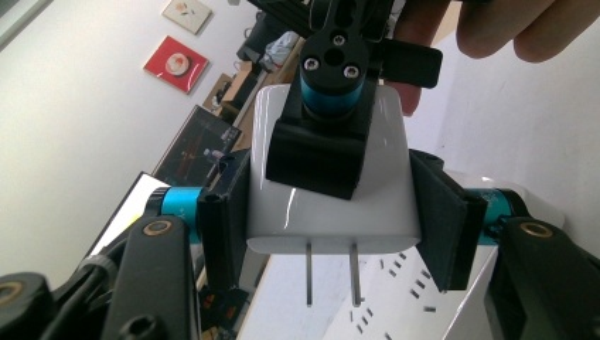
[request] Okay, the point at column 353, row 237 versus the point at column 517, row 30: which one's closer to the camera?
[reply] the point at column 353, row 237
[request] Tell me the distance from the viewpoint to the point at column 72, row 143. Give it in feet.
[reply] 8.8 feet
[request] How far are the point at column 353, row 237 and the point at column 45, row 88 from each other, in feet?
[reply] 11.5 feet
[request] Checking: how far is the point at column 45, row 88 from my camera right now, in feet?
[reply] 8.8 feet
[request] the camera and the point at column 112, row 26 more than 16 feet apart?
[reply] no
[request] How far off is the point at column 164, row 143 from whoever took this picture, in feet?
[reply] 9.6 feet
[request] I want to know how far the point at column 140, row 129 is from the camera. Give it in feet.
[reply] 9.4 feet
